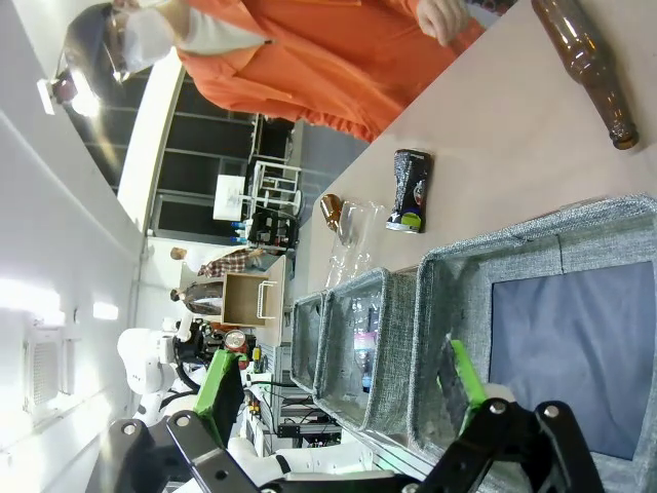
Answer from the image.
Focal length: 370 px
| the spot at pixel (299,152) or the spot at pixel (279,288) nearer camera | the spot at pixel (279,288) |
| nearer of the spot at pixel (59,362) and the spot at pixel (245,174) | the spot at pixel (59,362) |
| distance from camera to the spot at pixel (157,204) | 17.5 ft |
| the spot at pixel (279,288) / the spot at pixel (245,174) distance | 11.9 ft |
